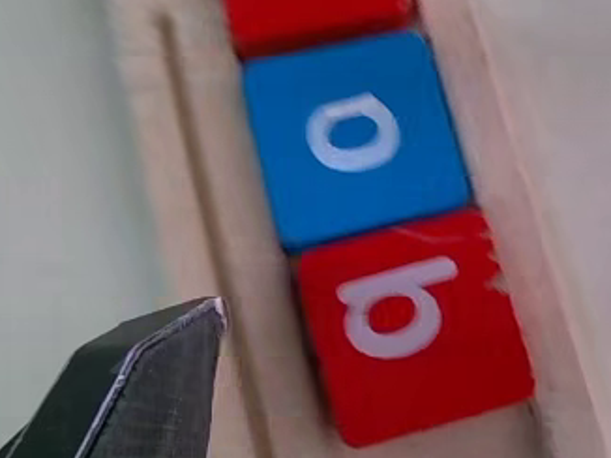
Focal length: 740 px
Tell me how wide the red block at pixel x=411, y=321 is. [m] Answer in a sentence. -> It's about 0.030 metres across.
